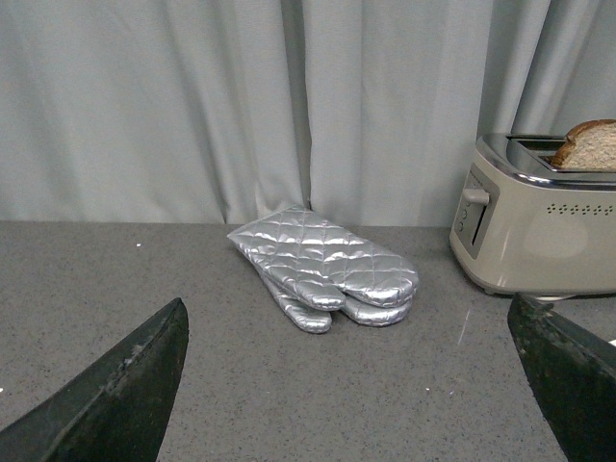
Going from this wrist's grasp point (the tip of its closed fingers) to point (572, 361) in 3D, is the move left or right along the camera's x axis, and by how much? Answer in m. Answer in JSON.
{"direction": "right", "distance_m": 0.043}

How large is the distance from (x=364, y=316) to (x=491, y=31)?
17.10 inches

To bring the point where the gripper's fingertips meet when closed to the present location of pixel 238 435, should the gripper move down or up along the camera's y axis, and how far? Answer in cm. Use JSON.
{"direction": "down", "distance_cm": 16.8}

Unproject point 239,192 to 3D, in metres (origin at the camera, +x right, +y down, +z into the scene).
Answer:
(-0.118, -0.075, 0.663)

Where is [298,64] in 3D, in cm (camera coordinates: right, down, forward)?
(-1.3, -24.8, 55.1)

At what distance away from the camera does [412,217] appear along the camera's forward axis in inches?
27.11

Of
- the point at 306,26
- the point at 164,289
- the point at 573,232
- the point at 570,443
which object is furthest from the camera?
the point at 164,289

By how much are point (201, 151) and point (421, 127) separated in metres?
0.349

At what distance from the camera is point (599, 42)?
557 mm

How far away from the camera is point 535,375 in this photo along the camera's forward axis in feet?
0.288

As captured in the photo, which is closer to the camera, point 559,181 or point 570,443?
point 570,443

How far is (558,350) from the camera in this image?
80 mm

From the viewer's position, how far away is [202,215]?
0.682 meters

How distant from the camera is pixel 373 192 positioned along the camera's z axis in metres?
0.663

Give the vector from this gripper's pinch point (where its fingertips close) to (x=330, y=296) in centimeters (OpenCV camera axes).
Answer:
(1.7, 5.3, 35.4)

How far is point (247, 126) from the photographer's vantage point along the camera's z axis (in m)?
0.590

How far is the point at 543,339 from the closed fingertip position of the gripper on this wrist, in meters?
0.046

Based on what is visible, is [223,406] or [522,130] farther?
[522,130]

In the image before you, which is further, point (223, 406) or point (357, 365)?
point (357, 365)

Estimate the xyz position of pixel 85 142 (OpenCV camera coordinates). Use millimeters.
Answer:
(-353, -149, 605)

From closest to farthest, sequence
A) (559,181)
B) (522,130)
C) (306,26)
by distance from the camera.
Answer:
(559,181) → (306,26) → (522,130)

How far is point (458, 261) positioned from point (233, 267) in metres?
0.342

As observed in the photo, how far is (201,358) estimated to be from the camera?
43.5 centimetres

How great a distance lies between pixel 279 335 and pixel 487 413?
9.41 inches

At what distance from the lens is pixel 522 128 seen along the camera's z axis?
0.597 m

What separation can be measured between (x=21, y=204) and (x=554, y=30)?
0.885 meters

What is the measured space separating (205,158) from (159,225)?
0.515 ft
